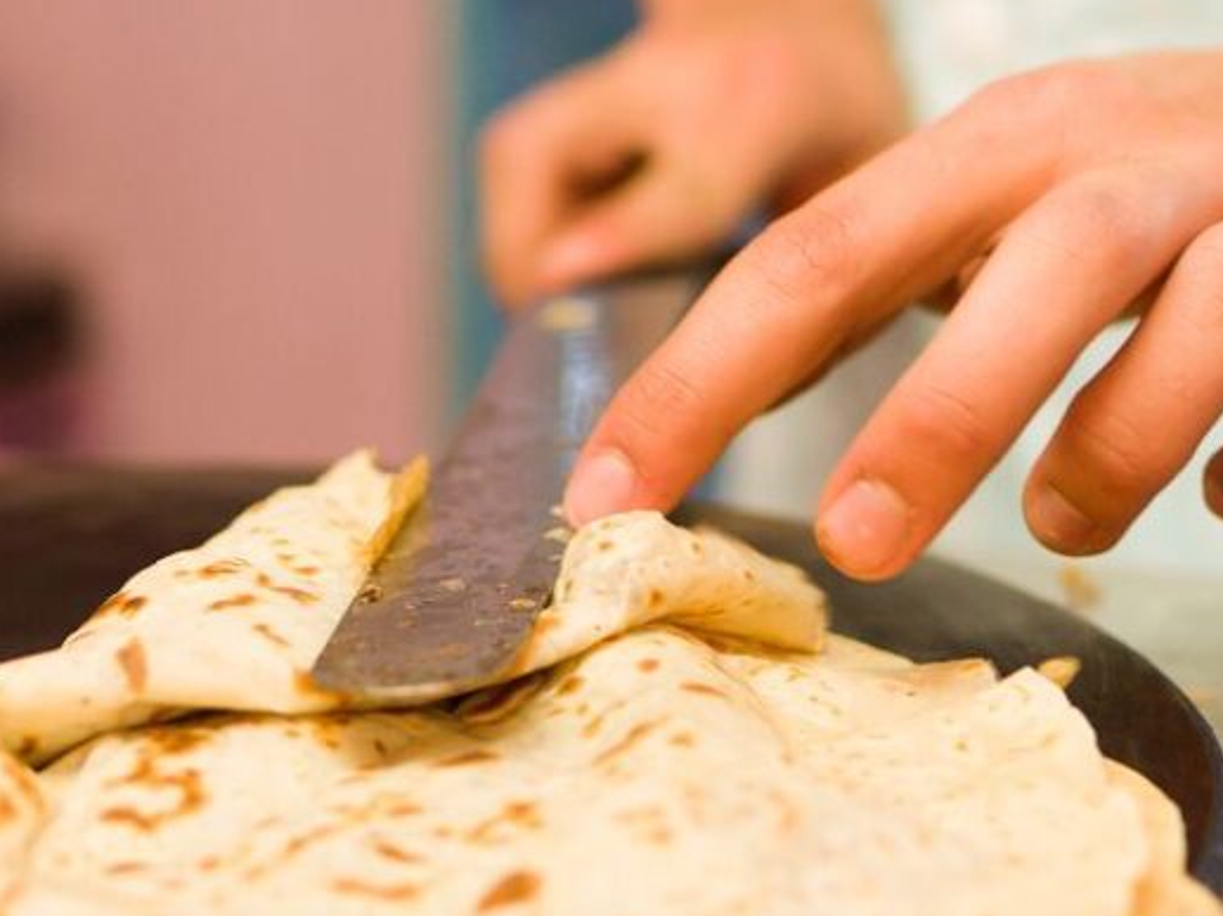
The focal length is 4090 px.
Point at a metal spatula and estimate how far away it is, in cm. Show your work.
Location: (497, 498)
Edge pixels: (377, 701), (632, 275)
Size in the image = √((632 − 377)² + (701 − 275)²) = 496 px
Real size ≈ 9.8 cm
Distance from the camera = focal length × real size ÷ size in the image = 4090 × 9.8 ÷ 496 = 80.8 cm
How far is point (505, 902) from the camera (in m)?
0.656
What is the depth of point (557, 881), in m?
0.661
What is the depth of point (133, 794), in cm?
71.3
